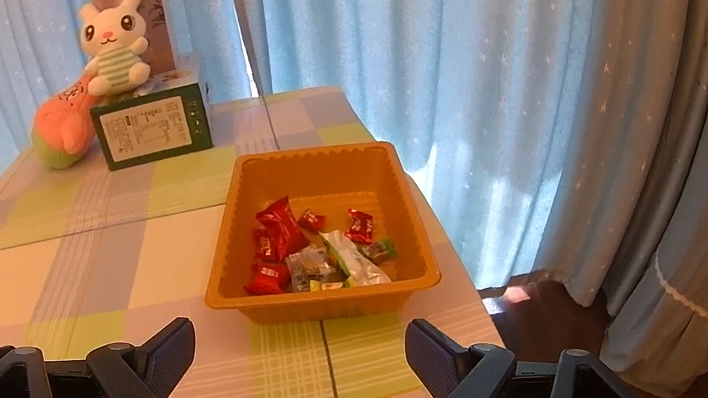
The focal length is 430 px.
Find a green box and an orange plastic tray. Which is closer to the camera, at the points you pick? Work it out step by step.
Green box: at (152, 122), depth ~ 70.2 cm
Orange plastic tray: at (328, 181), depth ~ 58.8 cm
Depths: 58.8 < 70.2
Closer: orange plastic tray
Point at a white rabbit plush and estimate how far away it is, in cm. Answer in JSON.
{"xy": [114, 40], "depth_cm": 63.9}
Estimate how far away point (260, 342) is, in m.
0.416
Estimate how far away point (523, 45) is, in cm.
81.9
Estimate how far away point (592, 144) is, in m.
0.983
